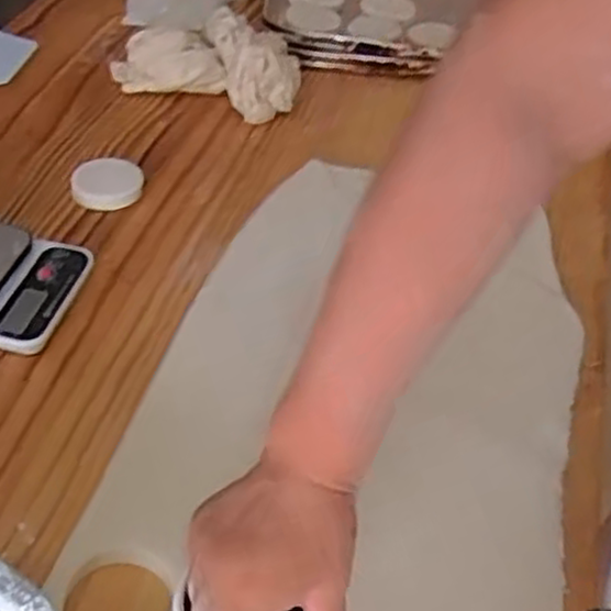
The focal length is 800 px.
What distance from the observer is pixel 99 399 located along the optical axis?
0.62m

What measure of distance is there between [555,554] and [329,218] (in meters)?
0.35

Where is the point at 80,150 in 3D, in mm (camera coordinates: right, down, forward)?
(-231, -158, 821)

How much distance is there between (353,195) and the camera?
771 mm

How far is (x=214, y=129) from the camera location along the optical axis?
86.7cm

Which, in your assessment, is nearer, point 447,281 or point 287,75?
point 447,281

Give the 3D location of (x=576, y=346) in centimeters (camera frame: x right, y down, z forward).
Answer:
(21.8, 3.6, 68.6)

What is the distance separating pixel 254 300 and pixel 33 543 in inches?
9.97

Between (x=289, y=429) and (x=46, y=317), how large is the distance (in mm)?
325

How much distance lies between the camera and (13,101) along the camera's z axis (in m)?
0.85

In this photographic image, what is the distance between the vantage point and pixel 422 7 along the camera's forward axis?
1.11 m

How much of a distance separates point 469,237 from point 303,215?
0.38 m

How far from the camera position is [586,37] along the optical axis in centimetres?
32.1

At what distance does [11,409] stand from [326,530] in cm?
31.4

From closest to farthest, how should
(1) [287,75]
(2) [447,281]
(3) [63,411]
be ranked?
(2) [447,281], (3) [63,411], (1) [287,75]

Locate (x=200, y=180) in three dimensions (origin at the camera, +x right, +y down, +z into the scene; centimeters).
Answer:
(-10.6, -12.3, 81.1)

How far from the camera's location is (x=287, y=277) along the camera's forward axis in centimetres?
67.6

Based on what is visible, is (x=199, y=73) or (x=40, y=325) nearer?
(x=40, y=325)

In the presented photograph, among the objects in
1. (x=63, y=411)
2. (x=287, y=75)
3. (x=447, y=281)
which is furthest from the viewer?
(x=287, y=75)

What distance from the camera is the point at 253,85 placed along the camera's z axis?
834 millimetres

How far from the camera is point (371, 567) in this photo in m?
0.48
